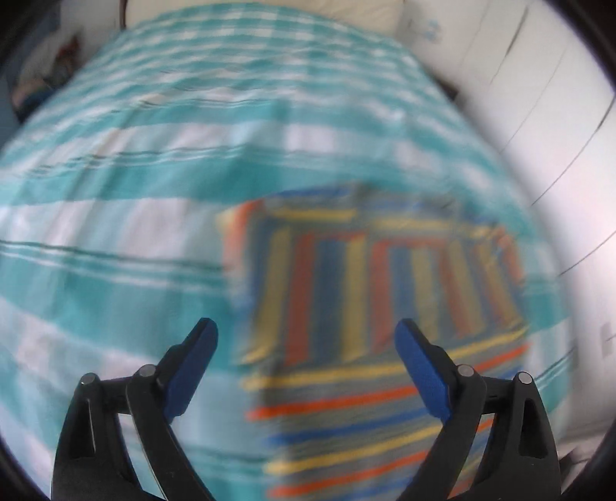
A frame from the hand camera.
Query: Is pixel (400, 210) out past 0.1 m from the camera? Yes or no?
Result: yes
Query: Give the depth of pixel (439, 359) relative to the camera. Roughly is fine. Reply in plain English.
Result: The distance between the lens and pixel (439, 359) is 0.08 m.
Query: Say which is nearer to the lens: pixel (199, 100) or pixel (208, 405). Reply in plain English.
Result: Measured from the camera, the closer of pixel (199, 100) and pixel (208, 405) is pixel (208, 405).
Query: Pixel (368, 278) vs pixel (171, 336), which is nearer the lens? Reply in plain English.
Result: Out of pixel (368, 278) and pixel (171, 336), closest to the camera is pixel (171, 336).
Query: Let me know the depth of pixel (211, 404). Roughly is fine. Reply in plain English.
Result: The estimated depth of pixel (211, 404) from the camera is 0.16 m.
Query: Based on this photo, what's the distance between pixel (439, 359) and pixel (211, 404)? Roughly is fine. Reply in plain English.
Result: The segment joining pixel (439, 359) and pixel (211, 404) has a length of 0.17 m.
